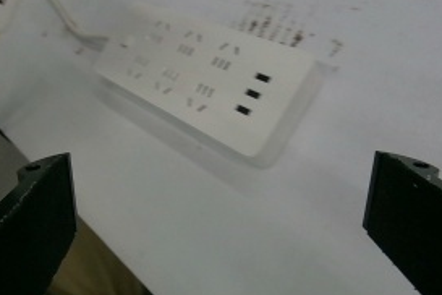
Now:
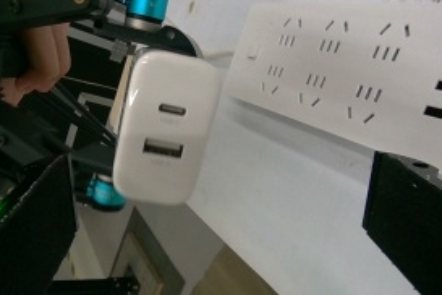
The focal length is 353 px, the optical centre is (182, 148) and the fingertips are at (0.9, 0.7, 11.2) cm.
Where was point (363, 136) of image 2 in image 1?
[195, 122]
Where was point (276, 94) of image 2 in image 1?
[138, 80]
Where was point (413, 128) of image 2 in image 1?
[228, 119]
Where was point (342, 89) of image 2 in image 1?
[188, 84]
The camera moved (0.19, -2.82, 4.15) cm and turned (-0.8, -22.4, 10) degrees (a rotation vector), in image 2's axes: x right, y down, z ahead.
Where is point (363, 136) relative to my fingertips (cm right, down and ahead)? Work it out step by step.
Same point in image 1: (195, 122)
Lens distortion: small
Corrected for the turn = (195, 122) rotated by (0.8, 22.4, -10) degrees = (336, 99)
Disparity in y = 99 - 136 = -37 px
Pixels from centre = 99 - 148 = -49 px
Depth = (focal length * move down - pixels from centre * move ahead) / disparity = (353 * (-2.82) - (-49) * 4.15) / (-37) = (-995.46 - (-203.35)) / (-37) = -792.11 / (-37) = 21.4 cm
Right of the camera = (x - centre x) * depth / focal length = (363 - 182) * 21.4 / 353 = 11.0 cm
Down from the camera = (y - centre y) * depth / focal length = (136 - 148) * 21.4 / 353 = -0.7 cm
From the fingertips = (right, down, depth) - fingertips = (11.0, -0.7, 21.4) - (0.9, 0.7, 11.2) = (10.1, -1.4, 10.2) cm
Between the fingers? no
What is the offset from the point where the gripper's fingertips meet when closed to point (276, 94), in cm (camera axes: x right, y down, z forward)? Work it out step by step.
Same point in image 1: (138, 80)
Lens distortion: small
Corrected for the turn = (138, 80) rotated by (0.8, 22.4, -10) degrees = (266, 70)
Disparity in y = 70 - 94 = -24 px
Pixels from centre = 70 - 148 = -78 px
Depth = (focal length * move down - pixels from centre * move ahead) / disparity = (353 * (-2.82) - (-78) * 4.15) / (-24) = (-995.46 - (-323.7)) / (-24) = -671.76 / (-24) = 28.0 cm
Right of the camera = (x - centre x) * depth / focal length = (276 - 182) * 28.0 / 353 = 7.5 cm
Down from the camera = (y - centre y) * depth / focal length = (94 - 148) * 28.0 / 353 = -4.3 cm
From the fingertips = (right, down, depth) - fingertips = (7.5, -4.3, 28.0) - (0.9, 0.7, 11.2) = (6.6, -5.0, 16.8) cm
Between the fingers? no
